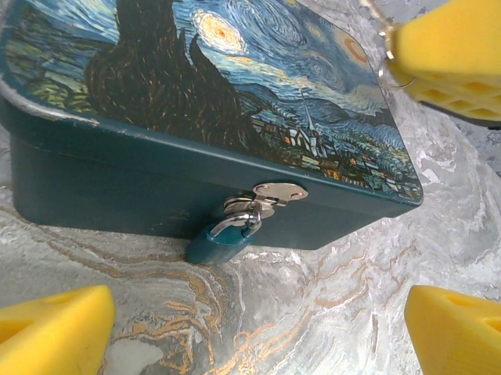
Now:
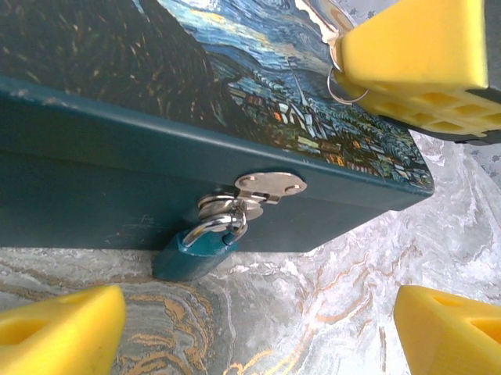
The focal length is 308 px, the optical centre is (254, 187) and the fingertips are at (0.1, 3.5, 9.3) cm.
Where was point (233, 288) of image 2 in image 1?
[244, 272]
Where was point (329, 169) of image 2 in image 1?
[325, 182]
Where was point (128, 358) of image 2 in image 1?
[161, 317]
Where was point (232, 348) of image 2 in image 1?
[241, 318]
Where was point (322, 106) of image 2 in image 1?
[326, 130]
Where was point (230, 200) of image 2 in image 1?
[249, 201]
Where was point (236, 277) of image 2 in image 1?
[247, 263]
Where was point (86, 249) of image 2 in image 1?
[130, 233]
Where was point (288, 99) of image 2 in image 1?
[298, 125]
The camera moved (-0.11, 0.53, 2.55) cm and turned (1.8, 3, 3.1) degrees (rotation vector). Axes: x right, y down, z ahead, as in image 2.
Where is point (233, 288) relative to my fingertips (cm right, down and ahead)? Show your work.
Same point in image 1: (244, 272)
Lens distortion: small
Corrected for the turn = (244, 272) rotated by (-1.8, -3, -3.1) degrees = (233, 284)
Disparity in y = 284 − 288 = -4 px, too small to triangulate
Depth ≈ 13.6 cm
Right of the camera = (x − centre x) × depth / focal length = (233 − 254) × 13.6 / 308 = -0.9 cm
Down from the camera = (y − centre y) × depth / focal length = (288 − 187) × 13.6 / 308 = 4.5 cm
Offset = (right, down, depth) − fingertips = (-0.9, 4.5, 13.6) − (0.1, 3.5, 9.3) = (-1.0, 1.0, 4.3) cm
Is that point where the fingertips would close? no
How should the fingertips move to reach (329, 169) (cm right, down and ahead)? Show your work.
Same point in image 1: (325, 182)
Lens distortion: small
Corrected for the turn = (325, 182) rotated by (-1.8, -3, -3.1) degrees = (308, 188)
Disparity in x = 308 − 329 = -21 px
Pixels from centre = 308 − 254 = 54 px
Depth = (focal length × move right − pixels from centre × move ahead) / disparity = (308 × (-0.11) − 54 × 2.55) / (-21) = (-33.88 − 137.7) / (-21) = -171.58 / (-21) = 8.2 cm
Right of the camera = (x − centre x) × depth / focal length = (329 − 254) × 8.2 / 308 = 2.0 cm
Down from the camera = (y − centre y) × depth / focal length = (169 − 187) × 8.2 / 308 = -0.5 cm
Offset = (right, down, depth) − fingertips = (2.0, -0.5, 8.2) − (0.1, 3.5, 9.3) = (1.9, -4.0, -1.1) cm
Is that point where the fingertips would close? no
